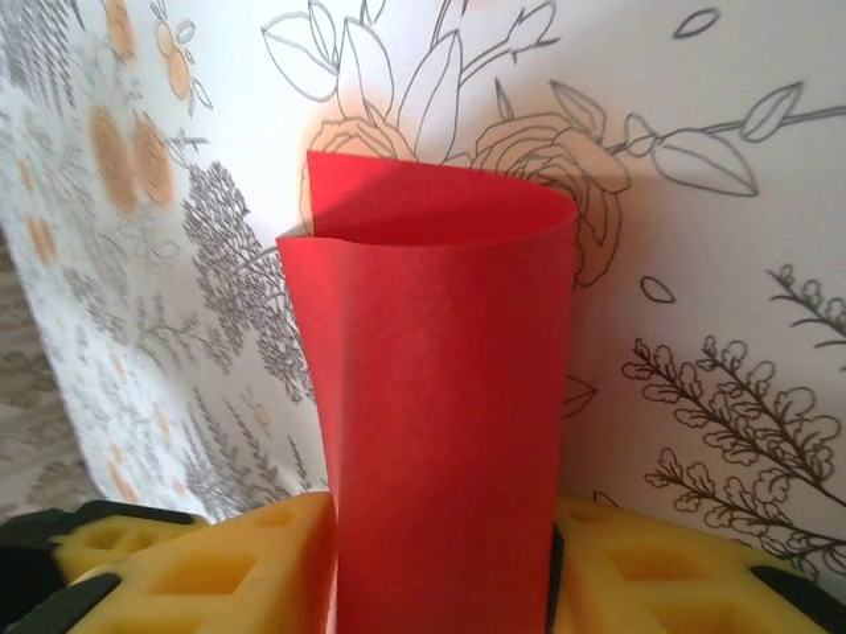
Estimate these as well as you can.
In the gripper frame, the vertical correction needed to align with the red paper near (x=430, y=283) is 4.9 cm up.
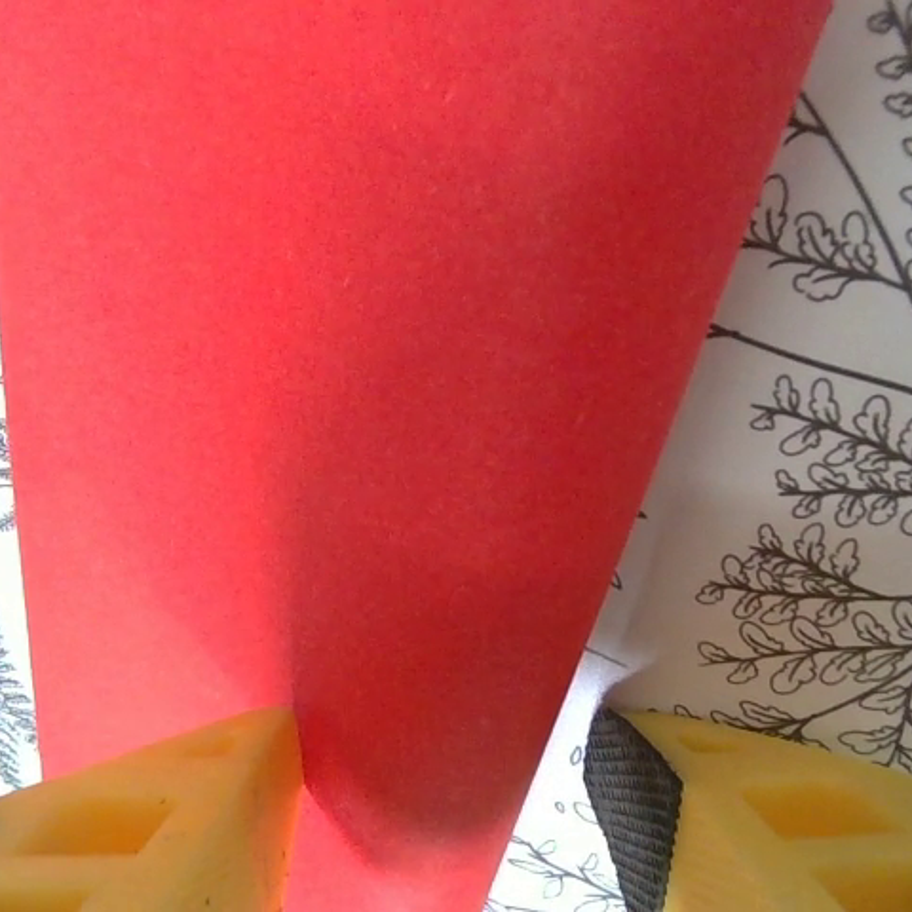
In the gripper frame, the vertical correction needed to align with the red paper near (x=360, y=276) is 5.6 cm up.
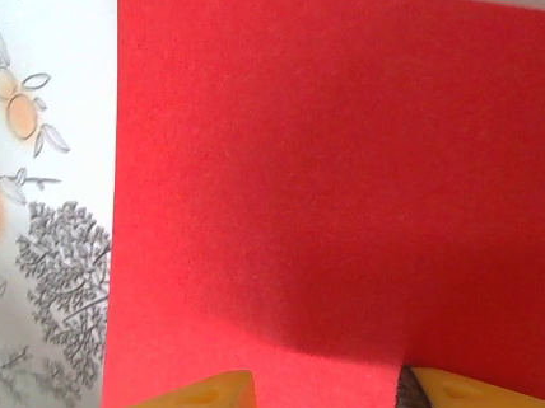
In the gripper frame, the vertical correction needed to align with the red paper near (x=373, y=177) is 3.8 cm up.
